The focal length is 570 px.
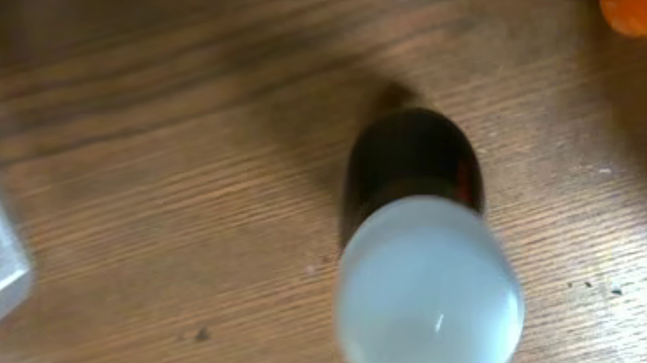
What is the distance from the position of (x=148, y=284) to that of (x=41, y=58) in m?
0.083

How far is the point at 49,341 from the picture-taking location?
0.219m

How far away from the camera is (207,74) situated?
192 mm

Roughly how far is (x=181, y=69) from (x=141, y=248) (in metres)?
0.064

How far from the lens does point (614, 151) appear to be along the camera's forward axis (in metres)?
0.184

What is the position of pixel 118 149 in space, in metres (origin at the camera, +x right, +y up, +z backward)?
(-0.068, 0.010, -0.200)

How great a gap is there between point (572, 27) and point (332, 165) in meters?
0.090

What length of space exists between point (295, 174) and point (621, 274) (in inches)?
4.79

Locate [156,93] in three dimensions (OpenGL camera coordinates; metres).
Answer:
(-0.054, 0.029, -0.195)

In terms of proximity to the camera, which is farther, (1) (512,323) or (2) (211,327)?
(2) (211,327)

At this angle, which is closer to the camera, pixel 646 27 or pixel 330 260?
pixel 646 27

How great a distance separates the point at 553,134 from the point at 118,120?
145mm

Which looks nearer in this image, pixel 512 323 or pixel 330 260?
pixel 512 323

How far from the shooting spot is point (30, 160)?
0.203 metres

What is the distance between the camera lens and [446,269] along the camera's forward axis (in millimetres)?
82

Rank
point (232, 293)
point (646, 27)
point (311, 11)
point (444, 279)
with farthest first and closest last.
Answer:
1. point (232, 293)
2. point (311, 11)
3. point (646, 27)
4. point (444, 279)

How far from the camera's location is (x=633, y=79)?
17.9 cm

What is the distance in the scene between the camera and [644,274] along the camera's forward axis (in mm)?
193

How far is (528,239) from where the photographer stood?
0.635ft

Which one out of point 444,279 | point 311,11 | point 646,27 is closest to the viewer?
point 444,279

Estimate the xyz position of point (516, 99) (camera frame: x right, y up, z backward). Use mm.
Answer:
(64, 27, -184)

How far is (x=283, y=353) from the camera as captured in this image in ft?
0.694

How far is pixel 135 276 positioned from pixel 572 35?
17.1 centimetres
